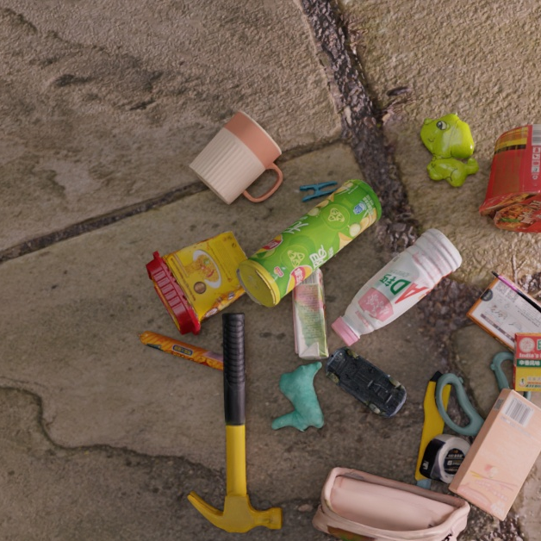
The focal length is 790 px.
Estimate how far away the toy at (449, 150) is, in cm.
112.5
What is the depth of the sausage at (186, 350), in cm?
111.3
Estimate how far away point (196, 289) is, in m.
1.026
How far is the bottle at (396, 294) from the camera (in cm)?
109.0
